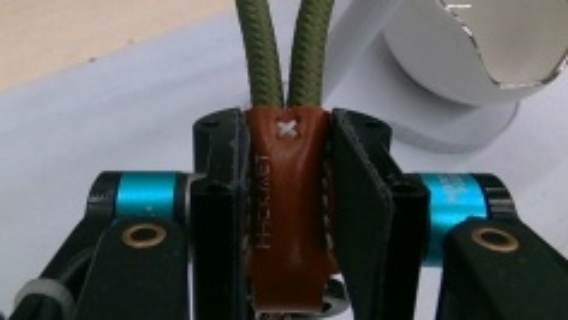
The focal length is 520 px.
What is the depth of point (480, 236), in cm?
7.1
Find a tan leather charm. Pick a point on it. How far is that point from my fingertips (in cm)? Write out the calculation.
Where the fingertips would meet: pixel (280, 164), depth ≈ 11.4 cm
Tan leather charm: pixel (290, 263), depth ≈ 9.6 cm
Ahead = object depth − fingertip depth = 9.6 − 11.4 = -1.8 cm
Right of the fingertips ≈ 0.0 cm
Down from the fingertips ≈ 1.7 cm
Distance = √(ahead² + right² + down²) = √((-1.8)² + 0.0² + 1.7²) = 2.5 cm
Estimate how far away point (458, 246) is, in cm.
6.9
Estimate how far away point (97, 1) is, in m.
0.377
